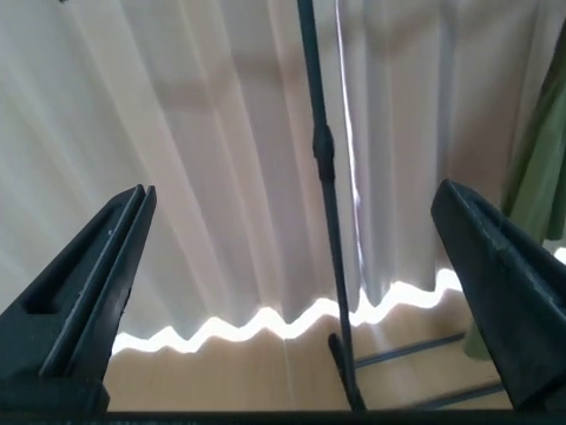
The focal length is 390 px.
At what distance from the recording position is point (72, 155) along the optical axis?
0.761 meters

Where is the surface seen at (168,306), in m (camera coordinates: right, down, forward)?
(-0.326, 0.265, 1.079)

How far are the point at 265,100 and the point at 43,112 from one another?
422 millimetres

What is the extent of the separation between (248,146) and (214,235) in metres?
0.258

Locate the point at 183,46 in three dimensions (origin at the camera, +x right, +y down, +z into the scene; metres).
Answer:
(-0.172, -0.287, 0.656)

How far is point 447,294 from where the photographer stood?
1.181m

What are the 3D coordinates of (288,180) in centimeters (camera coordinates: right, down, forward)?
(1.2, -7.3, 86.5)

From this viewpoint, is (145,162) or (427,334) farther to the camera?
(427,334)

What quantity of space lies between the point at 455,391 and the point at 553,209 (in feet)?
1.765

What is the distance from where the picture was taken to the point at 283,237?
95.7cm

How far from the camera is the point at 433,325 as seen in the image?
1.115 meters

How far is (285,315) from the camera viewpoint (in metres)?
1.130

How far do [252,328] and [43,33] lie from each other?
0.916 m

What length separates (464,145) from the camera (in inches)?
33.98

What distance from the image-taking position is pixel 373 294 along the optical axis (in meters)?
1.122

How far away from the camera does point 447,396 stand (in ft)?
3.208

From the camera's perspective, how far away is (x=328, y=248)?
1.011 meters

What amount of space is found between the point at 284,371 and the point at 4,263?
785 millimetres

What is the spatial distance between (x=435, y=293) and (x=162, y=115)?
922 millimetres

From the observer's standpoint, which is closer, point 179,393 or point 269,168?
point 269,168

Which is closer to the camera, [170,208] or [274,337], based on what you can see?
[170,208]
